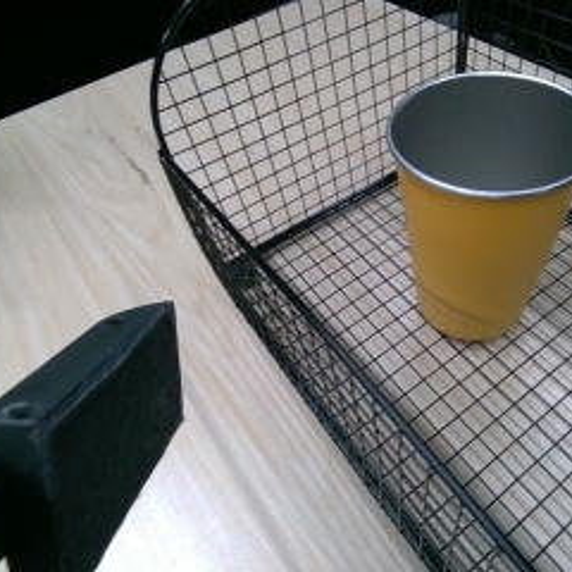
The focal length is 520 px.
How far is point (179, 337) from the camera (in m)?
0.309
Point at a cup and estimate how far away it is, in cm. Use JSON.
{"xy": [494, 203], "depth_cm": 18.5}
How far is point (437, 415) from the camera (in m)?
0.260
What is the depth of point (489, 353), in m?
0.278
